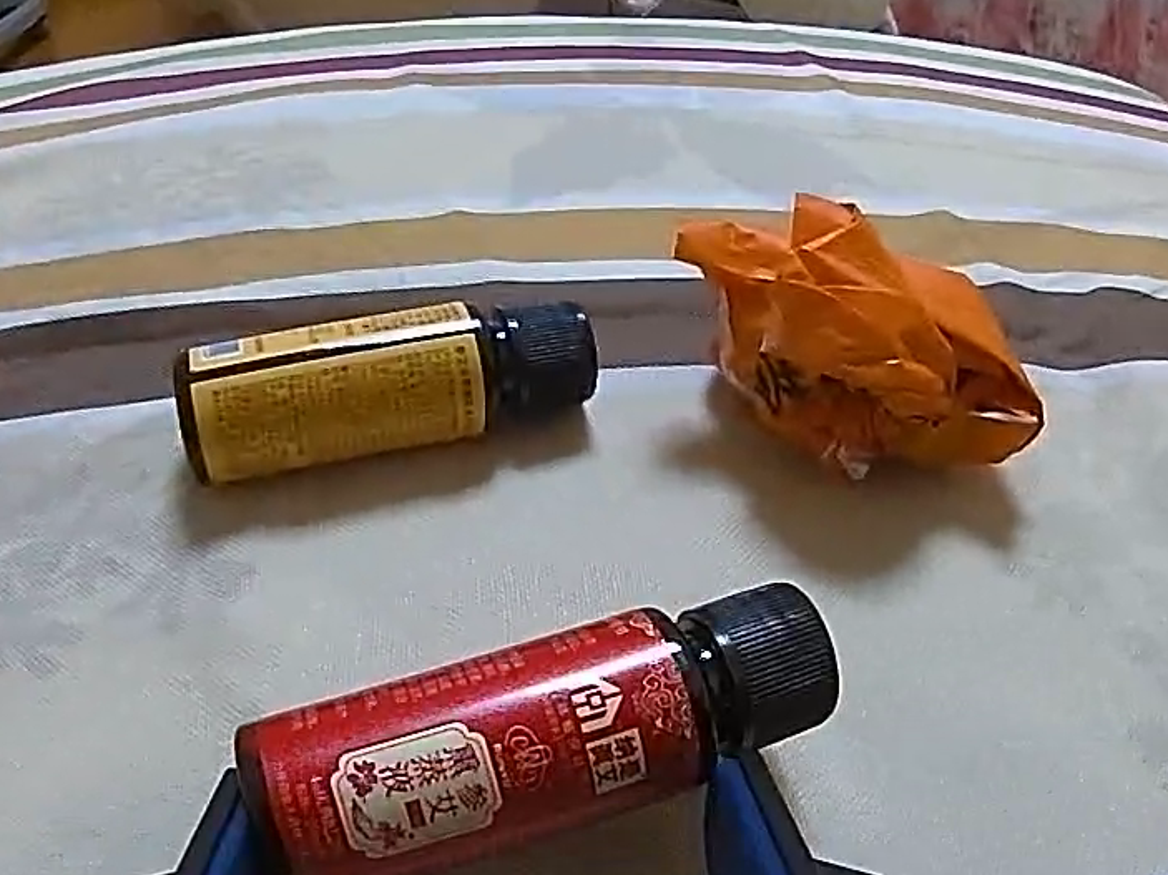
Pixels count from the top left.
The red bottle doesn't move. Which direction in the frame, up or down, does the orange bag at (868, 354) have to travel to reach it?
down
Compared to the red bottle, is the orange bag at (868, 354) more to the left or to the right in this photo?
right
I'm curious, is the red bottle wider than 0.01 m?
Yes.
